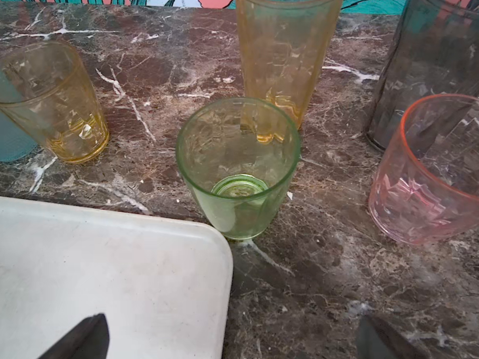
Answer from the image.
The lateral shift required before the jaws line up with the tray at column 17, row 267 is 18.5 cm left.
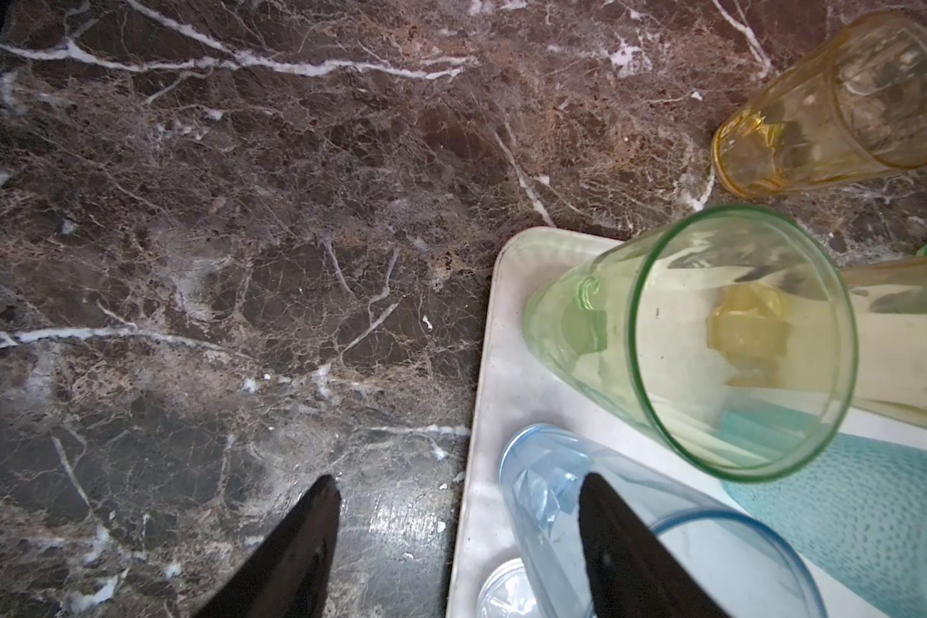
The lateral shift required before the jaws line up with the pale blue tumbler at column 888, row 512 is 19.6 cm right.
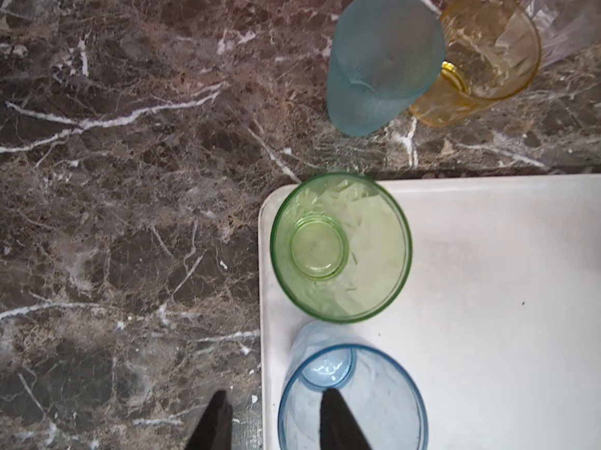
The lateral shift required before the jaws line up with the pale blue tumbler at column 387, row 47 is 8.5 cm right.
